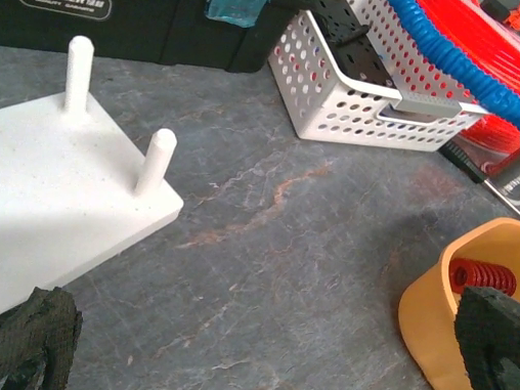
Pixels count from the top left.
How much space is there between your fingertips and the white peg board located at column 29, row 173? A rough figure will do. Reply in plain English.
Answer: From the end effector fingertips to the white peg board located at column 29, row 173 it is 21cm.
